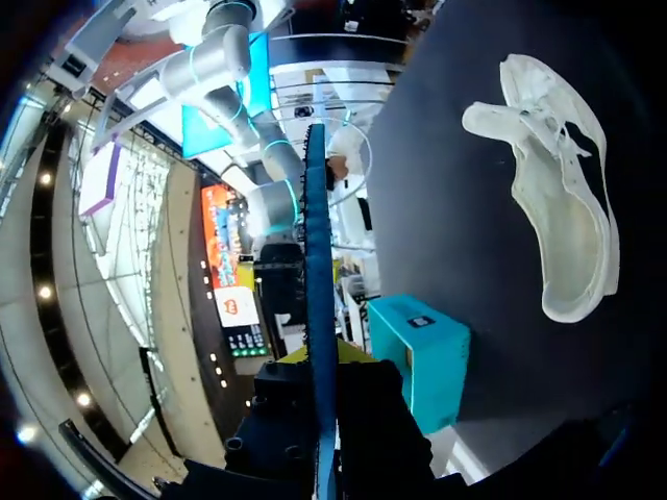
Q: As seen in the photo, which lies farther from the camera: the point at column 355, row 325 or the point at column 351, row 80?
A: The point at column 355, row 325.
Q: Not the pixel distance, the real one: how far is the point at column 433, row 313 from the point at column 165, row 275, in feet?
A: Roughly 18.6 feet.
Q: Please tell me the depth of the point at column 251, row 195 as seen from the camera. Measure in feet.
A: Roughly 1.4 feet.
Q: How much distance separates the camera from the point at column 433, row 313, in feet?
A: Roughly 1.6 feet.
